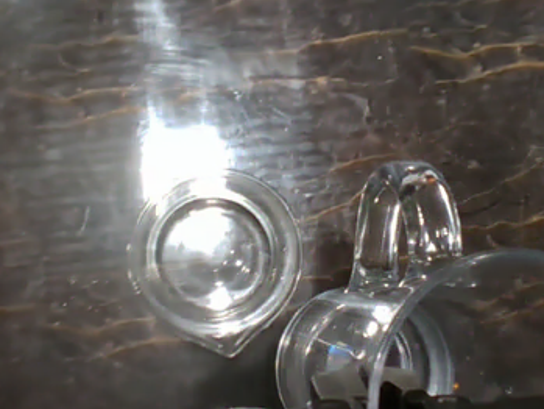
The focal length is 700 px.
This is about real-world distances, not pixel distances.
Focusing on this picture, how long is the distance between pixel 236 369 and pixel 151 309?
0.07 m

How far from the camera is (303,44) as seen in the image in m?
0.46

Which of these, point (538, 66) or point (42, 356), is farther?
point (538, 66)

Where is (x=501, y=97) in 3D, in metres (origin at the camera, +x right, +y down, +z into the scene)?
(0.149, -0.069, 0.471)

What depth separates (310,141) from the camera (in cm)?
45.7

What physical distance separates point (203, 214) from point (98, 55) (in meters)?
0.12

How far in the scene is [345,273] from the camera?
1.485 ft

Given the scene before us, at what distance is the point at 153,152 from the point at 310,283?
0.428 feet

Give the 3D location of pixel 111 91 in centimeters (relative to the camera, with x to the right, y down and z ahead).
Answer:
(-10.2, -7.2, 44.7)

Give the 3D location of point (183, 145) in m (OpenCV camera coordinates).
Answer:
(-0.057, -0.037, 0.449)

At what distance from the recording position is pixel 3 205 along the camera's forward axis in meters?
0.43

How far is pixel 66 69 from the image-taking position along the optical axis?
44.5 cm

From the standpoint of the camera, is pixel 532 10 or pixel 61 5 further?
pixel 532 10

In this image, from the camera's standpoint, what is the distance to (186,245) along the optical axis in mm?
443

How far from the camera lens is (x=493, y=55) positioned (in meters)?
0.47

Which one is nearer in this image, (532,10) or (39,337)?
(39,337)

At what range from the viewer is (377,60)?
1.526ft

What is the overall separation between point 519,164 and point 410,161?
72 mm

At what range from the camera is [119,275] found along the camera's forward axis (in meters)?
0.44

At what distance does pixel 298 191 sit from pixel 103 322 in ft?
0.49

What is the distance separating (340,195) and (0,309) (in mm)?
225
